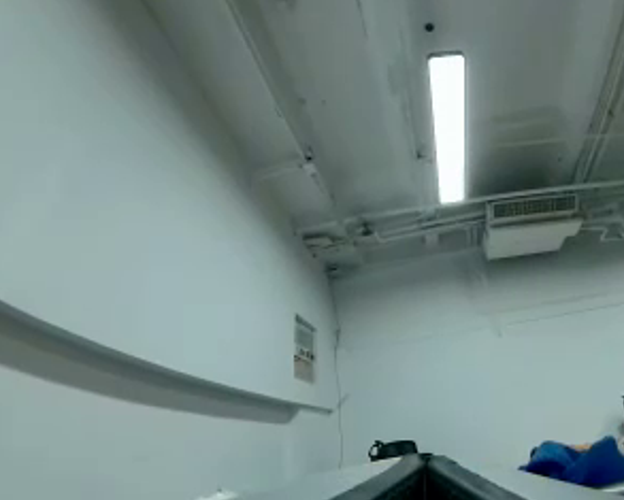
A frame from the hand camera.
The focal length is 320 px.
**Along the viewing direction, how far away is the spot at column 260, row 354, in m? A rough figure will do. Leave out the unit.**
2.14

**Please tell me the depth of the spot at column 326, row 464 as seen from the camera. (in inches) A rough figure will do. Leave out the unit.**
103

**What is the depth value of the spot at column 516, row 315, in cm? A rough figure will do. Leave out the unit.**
276

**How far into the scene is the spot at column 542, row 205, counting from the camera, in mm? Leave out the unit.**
2495

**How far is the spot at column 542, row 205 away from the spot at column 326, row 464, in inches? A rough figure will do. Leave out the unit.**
127

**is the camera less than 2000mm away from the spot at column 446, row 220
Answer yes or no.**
no

